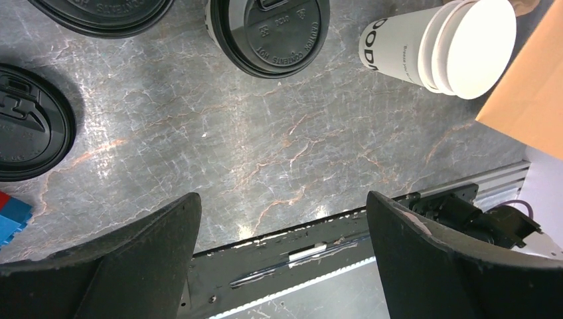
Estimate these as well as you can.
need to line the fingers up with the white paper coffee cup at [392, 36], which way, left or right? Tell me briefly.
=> I'm going with right.
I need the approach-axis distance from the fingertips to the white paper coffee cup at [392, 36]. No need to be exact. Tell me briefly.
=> Approx. 9 in.
